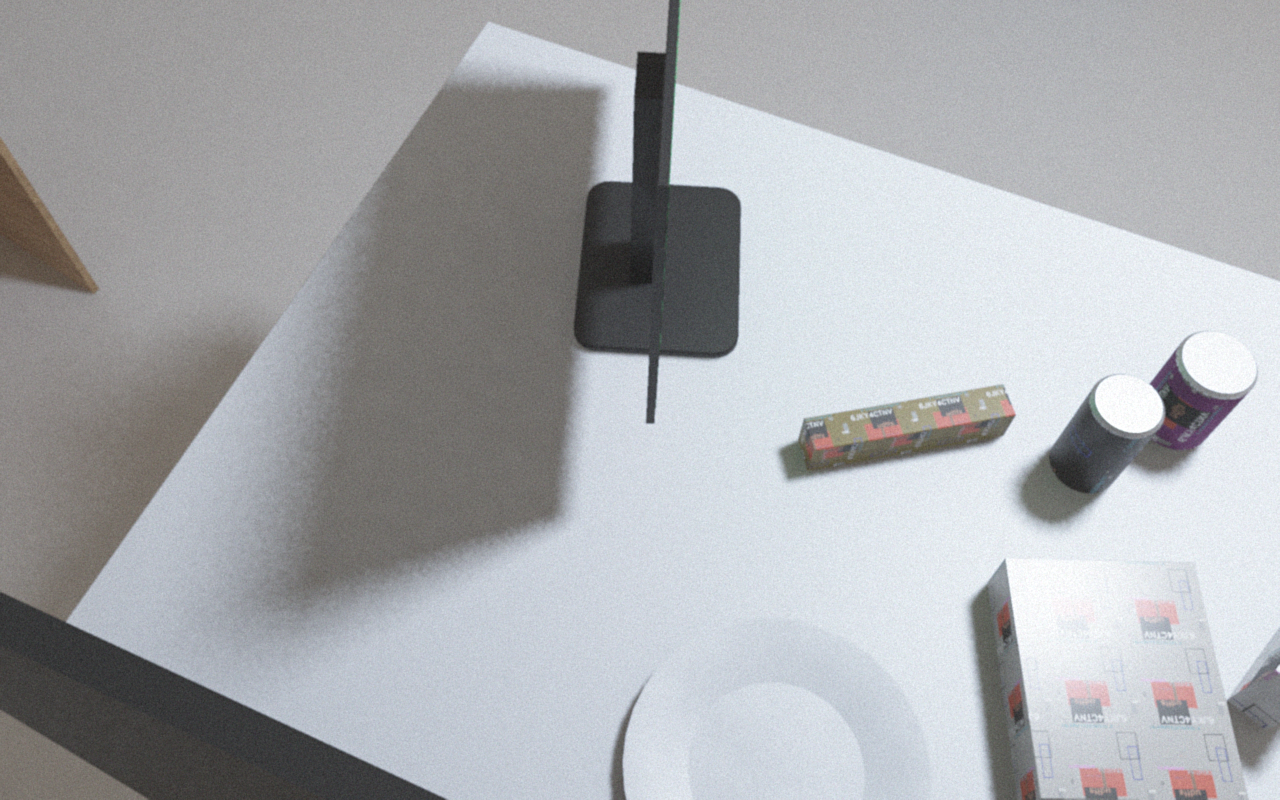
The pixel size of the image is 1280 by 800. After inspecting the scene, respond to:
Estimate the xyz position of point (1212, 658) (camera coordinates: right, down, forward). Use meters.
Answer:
(0.484, 0.219, 1.005)

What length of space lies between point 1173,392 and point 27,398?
6.180 feet

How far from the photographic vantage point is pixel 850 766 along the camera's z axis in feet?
3.308

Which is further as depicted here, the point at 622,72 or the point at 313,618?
the point at 622,72

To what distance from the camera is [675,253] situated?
1.266 metres

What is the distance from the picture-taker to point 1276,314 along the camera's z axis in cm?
125.3

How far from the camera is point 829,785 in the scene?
1.000m

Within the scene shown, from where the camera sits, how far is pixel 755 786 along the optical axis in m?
0.999

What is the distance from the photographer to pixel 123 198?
2.347 meters

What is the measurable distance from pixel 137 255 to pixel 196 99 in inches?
15.97

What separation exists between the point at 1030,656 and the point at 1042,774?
0.097 meters

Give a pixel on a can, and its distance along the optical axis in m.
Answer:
[1106,433], 1.050 m

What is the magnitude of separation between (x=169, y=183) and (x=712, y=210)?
4.904ft

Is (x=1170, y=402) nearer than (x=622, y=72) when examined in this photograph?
Yes

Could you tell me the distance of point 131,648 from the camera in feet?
3.450

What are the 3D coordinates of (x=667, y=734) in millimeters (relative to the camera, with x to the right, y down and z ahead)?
(23, 285, 1012)

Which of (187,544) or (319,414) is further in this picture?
(319,414)

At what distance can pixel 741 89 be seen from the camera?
252.4 cm
